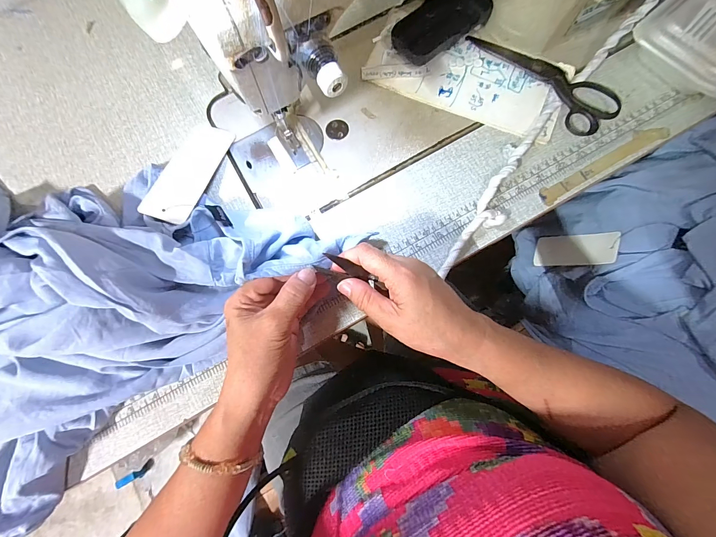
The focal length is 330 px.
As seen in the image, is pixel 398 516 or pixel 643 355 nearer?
pixel 398 516

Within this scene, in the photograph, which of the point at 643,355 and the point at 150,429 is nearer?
the point at 150,429

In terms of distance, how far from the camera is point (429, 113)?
0.356 m

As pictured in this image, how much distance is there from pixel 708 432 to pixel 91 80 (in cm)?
67.9

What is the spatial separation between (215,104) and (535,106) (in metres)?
0.349

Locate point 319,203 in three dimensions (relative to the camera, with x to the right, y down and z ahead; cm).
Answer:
(-4.0, -6.8, 34.0)

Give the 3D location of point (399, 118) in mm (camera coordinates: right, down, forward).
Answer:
(45, -163, 356)

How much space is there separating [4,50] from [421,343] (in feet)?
1.901

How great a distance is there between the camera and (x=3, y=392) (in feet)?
0.948

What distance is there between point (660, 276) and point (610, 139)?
0.198 meters

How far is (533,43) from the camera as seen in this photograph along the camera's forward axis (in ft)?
1.167

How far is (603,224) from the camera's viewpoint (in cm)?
46.5

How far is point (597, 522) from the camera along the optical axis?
187mm

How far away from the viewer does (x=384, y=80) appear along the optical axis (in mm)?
363

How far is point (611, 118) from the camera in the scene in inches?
13.68

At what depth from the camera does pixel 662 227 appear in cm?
40.9

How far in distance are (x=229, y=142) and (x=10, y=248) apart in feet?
0.702

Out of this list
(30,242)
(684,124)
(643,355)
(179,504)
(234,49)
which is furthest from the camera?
(643,355)

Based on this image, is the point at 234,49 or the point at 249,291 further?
the point at 249,291

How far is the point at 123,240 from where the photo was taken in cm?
28.5

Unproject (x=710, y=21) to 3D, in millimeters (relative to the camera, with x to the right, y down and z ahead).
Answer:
(329, -230, 306)

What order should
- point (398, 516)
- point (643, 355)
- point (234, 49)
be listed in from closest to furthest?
point (234, 49)
point (398, 516)
point (643, 355)

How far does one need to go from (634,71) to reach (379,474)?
498 mm
